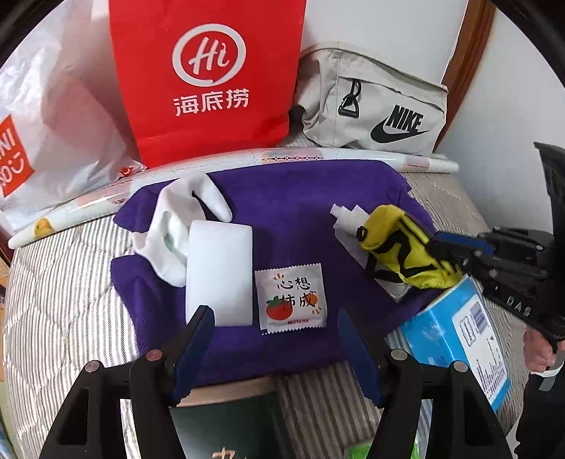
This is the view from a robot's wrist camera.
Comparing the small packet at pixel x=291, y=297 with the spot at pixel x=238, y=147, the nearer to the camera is the small packet at pixel x=291, y=297.
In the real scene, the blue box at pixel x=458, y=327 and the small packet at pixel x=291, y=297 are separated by 162 mm, point to point.
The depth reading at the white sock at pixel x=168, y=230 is 161 mm.
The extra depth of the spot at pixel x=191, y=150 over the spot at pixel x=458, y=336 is 153 mm.
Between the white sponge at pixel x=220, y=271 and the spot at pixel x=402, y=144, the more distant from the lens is the spot at pixel x=402, y=144.
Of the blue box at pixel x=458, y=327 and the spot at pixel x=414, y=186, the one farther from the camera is the spot at pixel x=414, y=186.
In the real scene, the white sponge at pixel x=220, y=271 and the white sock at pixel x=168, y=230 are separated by 52 mm, point to point.
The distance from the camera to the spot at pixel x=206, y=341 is 94 mm.
